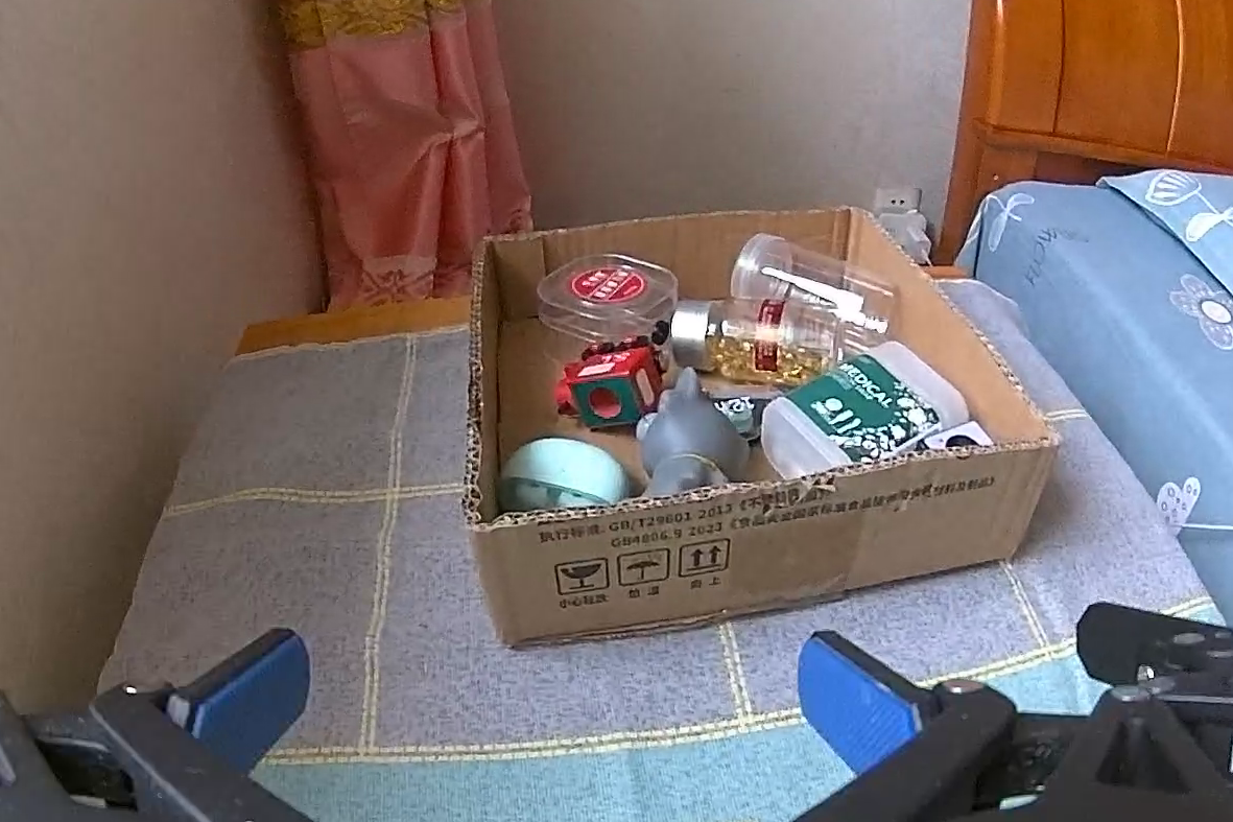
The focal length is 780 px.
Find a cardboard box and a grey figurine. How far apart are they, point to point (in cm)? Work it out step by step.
Cardboard box: at (774, 542), depth ≈ 29.1 cm
Grey figurine: at (687, 443), depth ≈ 32.5 cm
Offset in the image plane ≈ 4.8 cm
Depth offset = 32.5 - 29.1 = 3.4 cm
Total distance = √(offset in the image plane² + depth offset²) = √(4.8² + 3.4²) = 5.9 cm
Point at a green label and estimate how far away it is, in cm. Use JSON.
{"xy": [861, 405], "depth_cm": 33.1}
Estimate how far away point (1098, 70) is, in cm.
80.0
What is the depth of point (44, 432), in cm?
36.5
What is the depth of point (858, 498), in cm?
28.1
